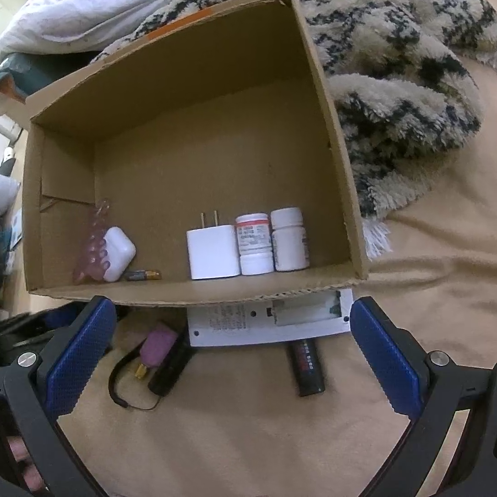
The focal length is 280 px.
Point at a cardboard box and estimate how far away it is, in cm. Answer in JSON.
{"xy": [210, 113], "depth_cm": 26.8}
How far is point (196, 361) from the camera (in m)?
0.218
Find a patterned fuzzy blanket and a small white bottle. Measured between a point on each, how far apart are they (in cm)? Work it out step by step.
Patterned fuzzy blanket: pixel (388, 28), depth ~ 17.8 cm
Small white bottle: pixel (289, 233), depth ~ 21.0 cm
Difference in the image plane ~ 20.2 cm
Depth difference = 21.0 - 17.8 = 3.2 cm
Distance = sqrt(difference in the image plane**2 + depth difference**2) = sqrt(20.2**2 + 3.2**2) = 20.5 cm
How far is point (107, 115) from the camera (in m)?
0.264
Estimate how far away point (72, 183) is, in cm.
28.5
